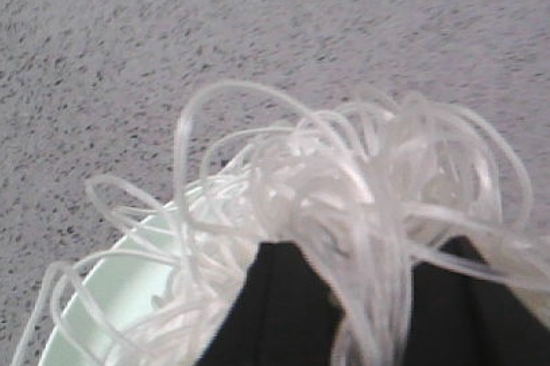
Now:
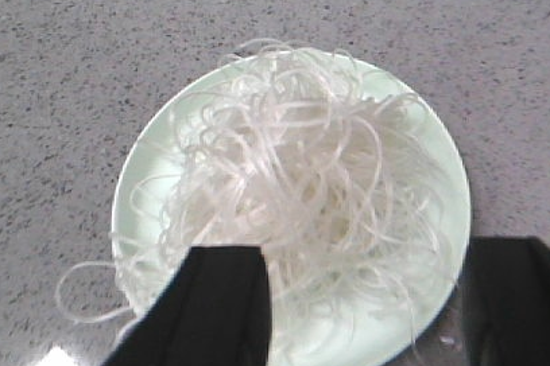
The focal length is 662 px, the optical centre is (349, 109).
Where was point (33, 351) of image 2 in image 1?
out of view
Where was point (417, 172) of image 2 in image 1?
hidden
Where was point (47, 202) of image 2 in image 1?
out of view
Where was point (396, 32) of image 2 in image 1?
hidden
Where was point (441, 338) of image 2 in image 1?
out of view
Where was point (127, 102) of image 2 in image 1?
[70, 231]
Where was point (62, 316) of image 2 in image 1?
out of view
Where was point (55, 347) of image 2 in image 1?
out of view
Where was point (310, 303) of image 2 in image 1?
out of view
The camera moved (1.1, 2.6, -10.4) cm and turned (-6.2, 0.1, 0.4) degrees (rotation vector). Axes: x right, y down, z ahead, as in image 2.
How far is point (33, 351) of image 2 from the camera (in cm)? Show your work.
Match in image 1: out of view, so can't triangulate
Estimated depth ~ 32.9 cm
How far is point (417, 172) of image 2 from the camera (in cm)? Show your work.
Match in image 1: hidden, so can't triangulate
Estimated depth ~ 33.9 cm
